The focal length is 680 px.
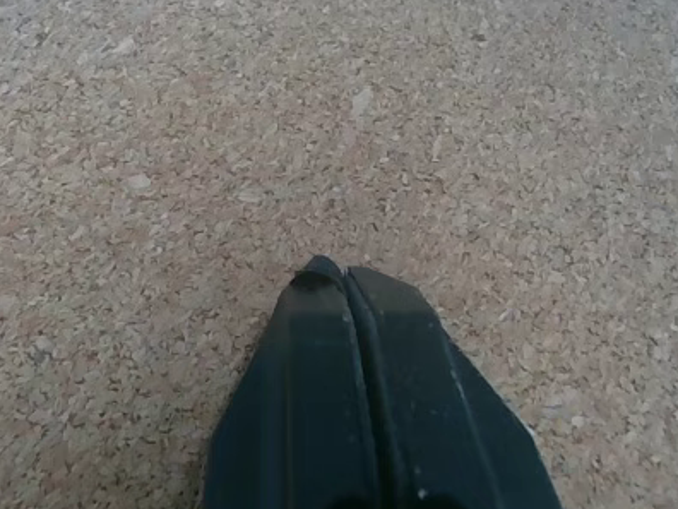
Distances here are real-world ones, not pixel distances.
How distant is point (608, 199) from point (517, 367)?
0.132 ft

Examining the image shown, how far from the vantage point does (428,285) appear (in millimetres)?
108

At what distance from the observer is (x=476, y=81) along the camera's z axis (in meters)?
0.136

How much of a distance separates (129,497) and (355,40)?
98 mm

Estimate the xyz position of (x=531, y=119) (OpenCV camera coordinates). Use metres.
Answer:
(0.037, -0.026, 0.132)

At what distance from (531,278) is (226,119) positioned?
6.0 centimetres

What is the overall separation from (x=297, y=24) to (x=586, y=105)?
6.1cm

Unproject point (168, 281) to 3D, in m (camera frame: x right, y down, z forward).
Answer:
(-0.026, 0.004, 0.101)

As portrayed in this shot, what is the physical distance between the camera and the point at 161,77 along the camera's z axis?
125 millimetres

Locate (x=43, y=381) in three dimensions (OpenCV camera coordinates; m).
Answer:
(-0.041, 0.018, 0.090)

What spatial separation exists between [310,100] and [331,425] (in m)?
0.074

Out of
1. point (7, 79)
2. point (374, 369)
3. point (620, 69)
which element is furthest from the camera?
point (620, 69)

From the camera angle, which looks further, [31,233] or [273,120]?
[273,120]

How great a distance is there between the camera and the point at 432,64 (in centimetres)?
13.8

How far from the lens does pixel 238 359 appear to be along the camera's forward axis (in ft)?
0.316

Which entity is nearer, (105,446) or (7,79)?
(105,446)

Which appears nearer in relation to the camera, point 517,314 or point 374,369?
point 374,369

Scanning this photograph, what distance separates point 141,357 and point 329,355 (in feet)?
0.100

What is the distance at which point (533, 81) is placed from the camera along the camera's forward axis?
0.139 meters

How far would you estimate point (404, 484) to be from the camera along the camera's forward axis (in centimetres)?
6.3

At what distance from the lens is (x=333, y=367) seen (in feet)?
0.257

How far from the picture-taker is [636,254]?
0.385 feet

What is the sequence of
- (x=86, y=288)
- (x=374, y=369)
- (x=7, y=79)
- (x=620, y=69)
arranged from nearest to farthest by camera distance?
1. (x=374, y=369)
2. (x=86, y=288)
3. (x=7, y=79)
4. (x=620, y=69)
